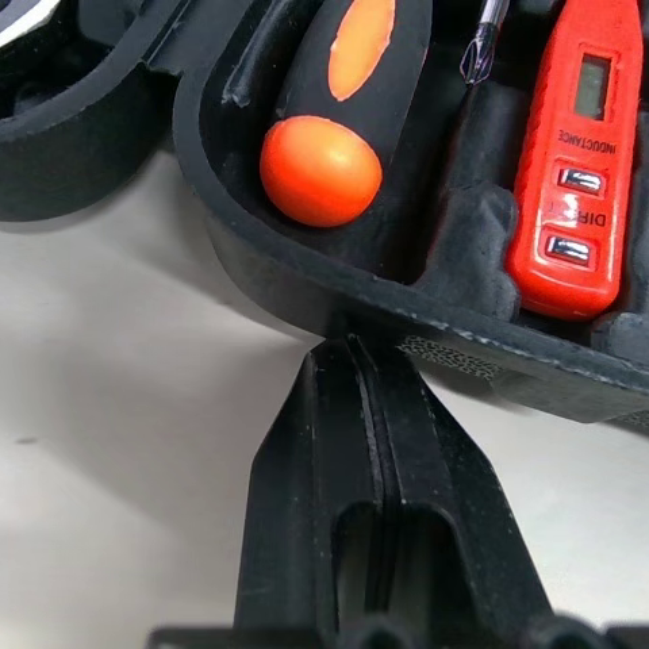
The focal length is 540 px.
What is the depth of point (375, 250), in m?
0.109
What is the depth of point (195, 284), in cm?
10.8
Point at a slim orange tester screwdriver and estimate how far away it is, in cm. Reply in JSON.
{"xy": [565, 262], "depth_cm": 9.2}
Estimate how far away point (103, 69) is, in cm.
9.4
